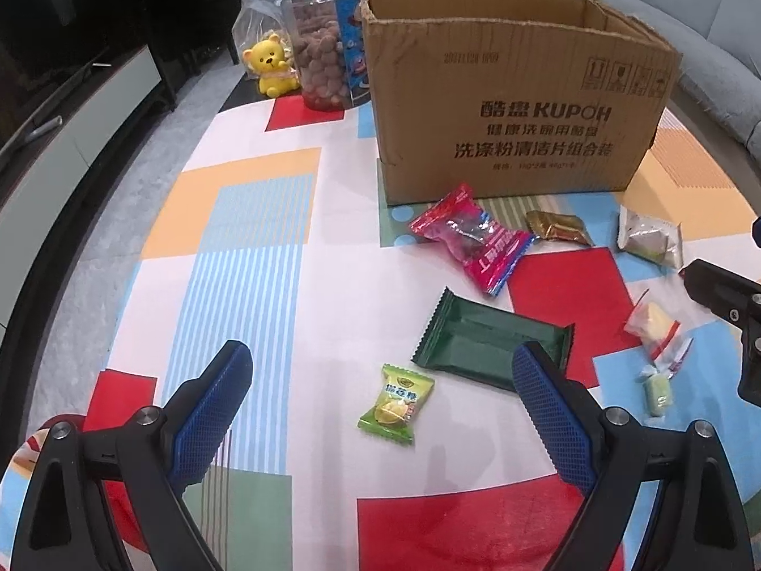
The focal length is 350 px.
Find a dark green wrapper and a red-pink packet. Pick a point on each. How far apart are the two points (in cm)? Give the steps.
Dark green wrapper: at (469, 339), depth ≈ 19.9 cm
Red-pink packet: at (488, 250), depth ≈ 21.9 cm
Offset in the image plane ≈ 5.6 cm
Depth offset = 21.9 - 19.9 = 2.0 cm
Distance = √(offset in the image plane² + depth offset²) = √(5.6² + 2.0²) = 5.9 cm
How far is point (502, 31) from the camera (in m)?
0.16
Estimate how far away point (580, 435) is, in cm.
6.2
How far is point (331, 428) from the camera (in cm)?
18.2
